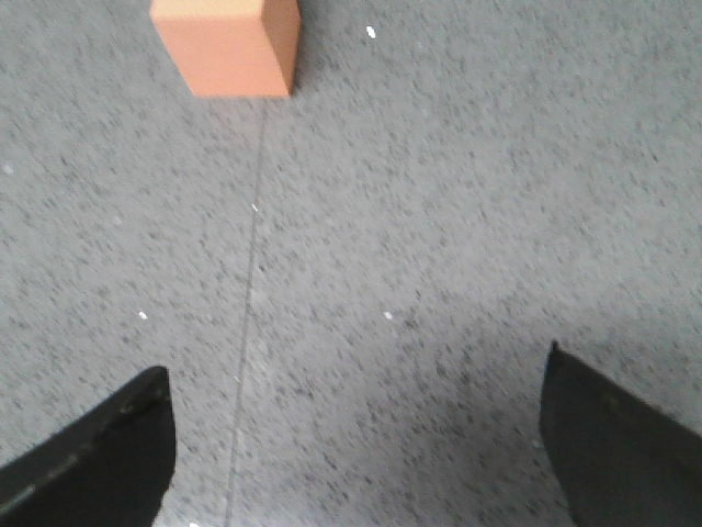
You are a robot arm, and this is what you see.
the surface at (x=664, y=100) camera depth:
30 cm
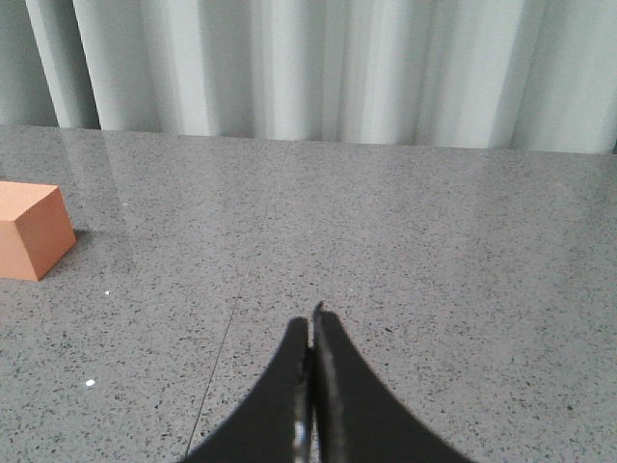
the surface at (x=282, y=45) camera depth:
61 cm
